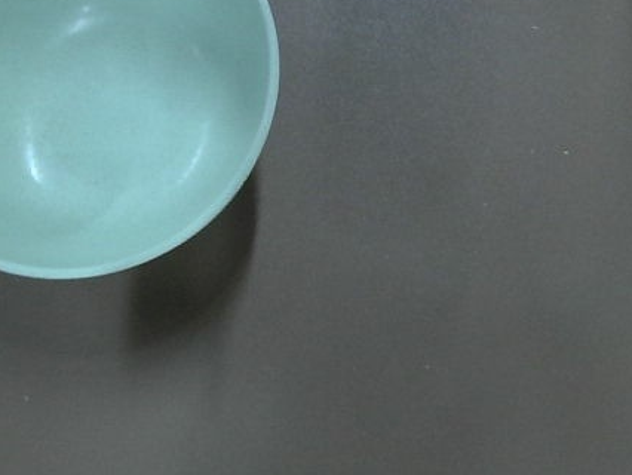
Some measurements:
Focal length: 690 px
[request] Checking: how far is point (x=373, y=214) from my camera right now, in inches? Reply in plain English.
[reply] The camera is separated from point (x=373, y=214) by 11 inches.
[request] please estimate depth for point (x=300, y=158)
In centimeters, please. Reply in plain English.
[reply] The camera is separated from point (x=300, y=158) by 27 centimeters.
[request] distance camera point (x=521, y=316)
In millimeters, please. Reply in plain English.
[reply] In this image, the depth of point (x=521, y=316) is roughly 265 millimeters.
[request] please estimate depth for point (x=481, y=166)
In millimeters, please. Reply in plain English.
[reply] Along the camera's viewing axis, point (x=481, y=166) is 273 millimeters out.
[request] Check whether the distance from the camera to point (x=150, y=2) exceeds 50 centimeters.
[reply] No
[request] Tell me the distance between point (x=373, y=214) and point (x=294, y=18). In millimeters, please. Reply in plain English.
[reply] Point (x=373, y=214) and point (x=294, y=18) sit about 87 millimeters from each other.
